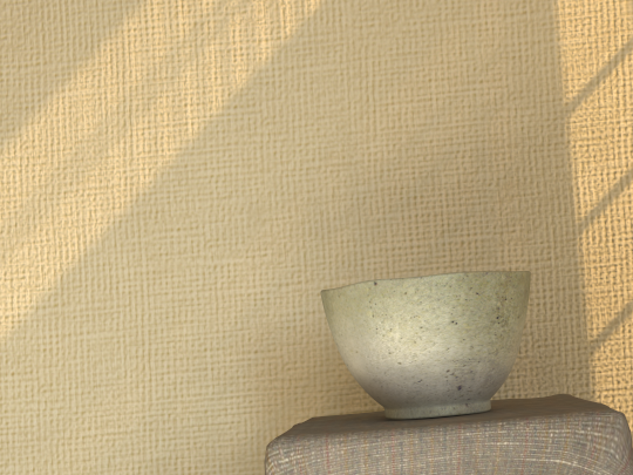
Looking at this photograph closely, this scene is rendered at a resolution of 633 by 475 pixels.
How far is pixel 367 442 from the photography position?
1.49 meters

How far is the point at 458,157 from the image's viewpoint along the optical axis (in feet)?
7.20

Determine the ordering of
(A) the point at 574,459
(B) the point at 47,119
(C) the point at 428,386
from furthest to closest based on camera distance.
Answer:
1. (B) the point at 47,119
2. (C) the point at 428,386
3. (A) the point at 574,459

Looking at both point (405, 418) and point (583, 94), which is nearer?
point (405, 418)

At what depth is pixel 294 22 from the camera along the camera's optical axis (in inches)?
89.0

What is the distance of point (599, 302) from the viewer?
83.9 inches

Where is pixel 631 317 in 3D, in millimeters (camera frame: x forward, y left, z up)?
(2121, -652, -165)

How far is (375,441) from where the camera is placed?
1.49 meters

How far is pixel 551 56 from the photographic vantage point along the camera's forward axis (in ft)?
7.20

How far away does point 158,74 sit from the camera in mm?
2277

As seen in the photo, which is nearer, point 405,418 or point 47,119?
point 405,418

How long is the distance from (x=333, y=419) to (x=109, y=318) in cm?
60

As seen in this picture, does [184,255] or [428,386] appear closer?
[428,386]

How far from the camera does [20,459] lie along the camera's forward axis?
2219mm

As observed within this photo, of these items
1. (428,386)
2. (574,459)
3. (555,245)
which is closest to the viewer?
(574,459)

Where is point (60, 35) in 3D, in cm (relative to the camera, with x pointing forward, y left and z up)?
(231, 55, 43)

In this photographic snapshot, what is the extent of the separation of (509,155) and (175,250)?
735 mm

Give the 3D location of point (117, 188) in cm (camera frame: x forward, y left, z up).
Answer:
(226, 42, 10)

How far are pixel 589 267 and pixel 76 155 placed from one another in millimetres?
1116

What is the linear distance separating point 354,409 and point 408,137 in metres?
0.58

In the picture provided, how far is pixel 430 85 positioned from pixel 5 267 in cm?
99

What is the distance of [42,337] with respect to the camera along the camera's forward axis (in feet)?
7.35

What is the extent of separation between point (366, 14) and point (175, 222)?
60 cm
